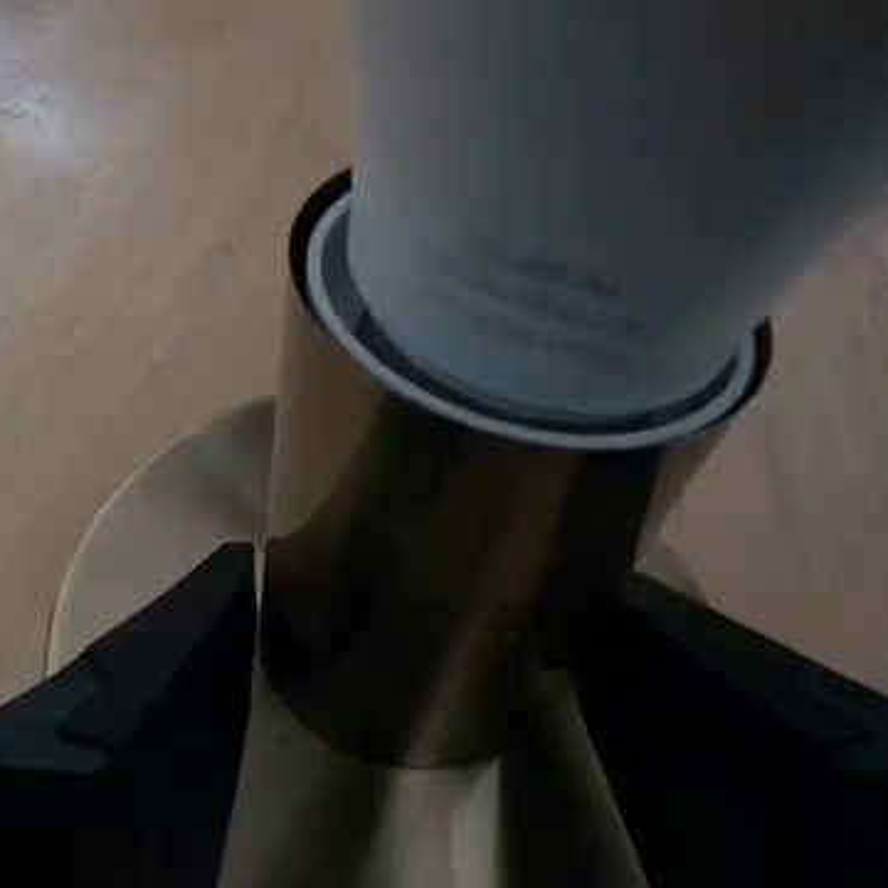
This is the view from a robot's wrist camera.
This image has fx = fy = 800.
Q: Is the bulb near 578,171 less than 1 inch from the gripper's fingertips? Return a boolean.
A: false
